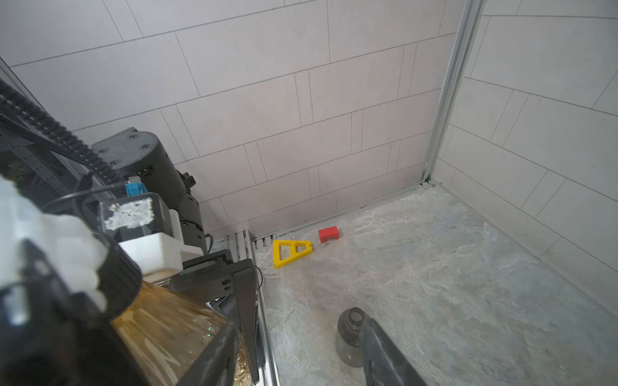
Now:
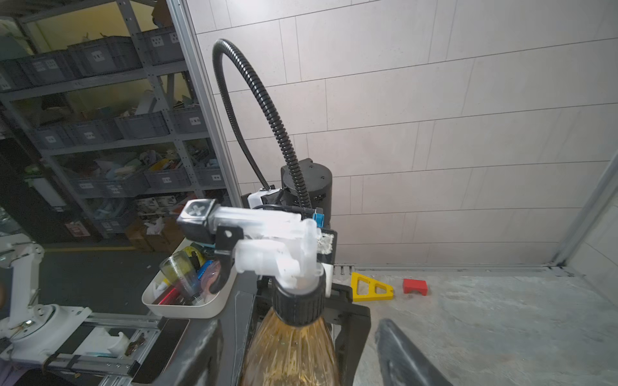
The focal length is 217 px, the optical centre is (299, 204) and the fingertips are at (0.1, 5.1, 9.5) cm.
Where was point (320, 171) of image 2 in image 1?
[143, 139]
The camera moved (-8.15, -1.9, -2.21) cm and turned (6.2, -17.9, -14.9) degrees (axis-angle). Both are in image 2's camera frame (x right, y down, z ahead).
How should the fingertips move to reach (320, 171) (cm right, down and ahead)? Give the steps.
Same point in image 1: (143, 139)
Lens distortion: small
Corrected for the turn = (143, 139) rotated by (-6.2, 17.9, 14.9) degrees = (246, 147)
Disparity in x = 246 - 320 = -74 px
Pixels from centre = 246 - 299 = -53 px
Depth = (focal length * move right - pixels from centre * move ahead) / disparity = (217 * (-8.15) - (-53) * (-2.21)) / (-74) = (-1768.55 - 117.13) / (-74) = -1885.68 / (-74) = 25.5 cm
Right of the camera: about 2.4 cm
Down from the camera: about -3.7 cm
Offset = (right, down, depth) - fingertips = (2.4, -3.7, 25.5) - (0.1, 5.1, 9.5) = (2.3, -8.8, 16.0) cm
Would the fingertips close on that exact spot? no
